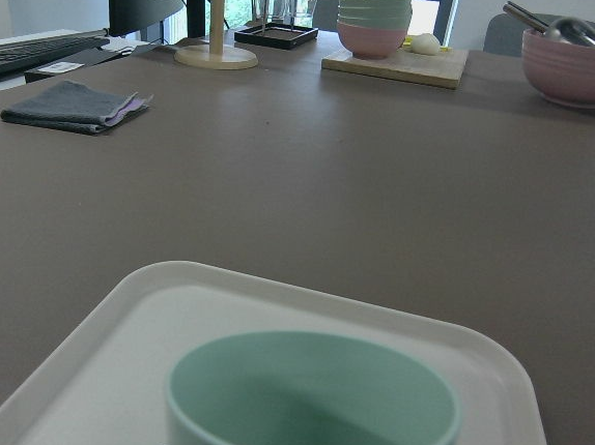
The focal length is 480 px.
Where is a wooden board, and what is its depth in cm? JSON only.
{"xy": [442, 69], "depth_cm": 84.1}
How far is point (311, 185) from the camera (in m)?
0.428
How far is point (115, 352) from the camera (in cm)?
24.0
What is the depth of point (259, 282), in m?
0.282
